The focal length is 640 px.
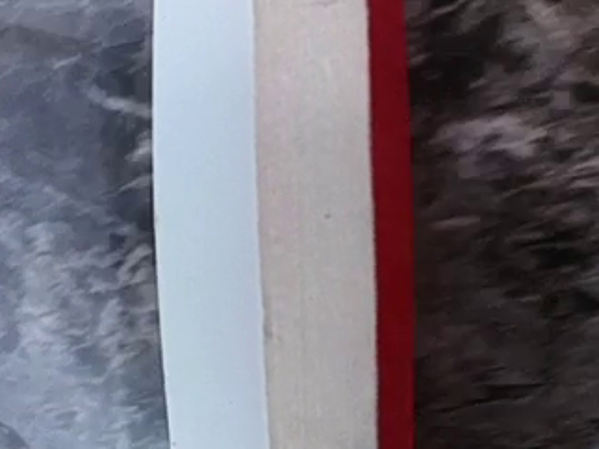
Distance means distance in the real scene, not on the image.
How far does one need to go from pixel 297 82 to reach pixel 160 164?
0.122ft

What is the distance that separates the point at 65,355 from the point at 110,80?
55 mm

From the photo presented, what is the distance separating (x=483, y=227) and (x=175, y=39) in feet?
0.20

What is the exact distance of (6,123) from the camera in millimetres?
125

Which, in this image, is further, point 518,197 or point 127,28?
point 127,28

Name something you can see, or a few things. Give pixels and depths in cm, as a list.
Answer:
- white mat [204, 255]: 10.3 cm

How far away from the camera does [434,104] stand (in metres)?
0.09

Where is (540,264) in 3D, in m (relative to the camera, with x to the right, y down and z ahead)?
(0.034, 0.006, 0.086)

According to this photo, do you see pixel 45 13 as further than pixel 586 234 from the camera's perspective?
Yes

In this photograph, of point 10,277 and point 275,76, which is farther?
point 10,277

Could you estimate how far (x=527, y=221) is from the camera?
8.7cm

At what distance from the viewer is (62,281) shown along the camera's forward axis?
4.73 inches

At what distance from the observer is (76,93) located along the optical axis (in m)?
0.12

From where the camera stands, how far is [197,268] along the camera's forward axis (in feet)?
0.34

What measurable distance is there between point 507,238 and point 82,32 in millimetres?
87

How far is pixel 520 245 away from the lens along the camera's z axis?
87mm

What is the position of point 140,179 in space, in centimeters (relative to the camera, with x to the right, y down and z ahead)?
(-2.9, -0.8, 11.2)

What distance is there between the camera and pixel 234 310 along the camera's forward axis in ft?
0.33
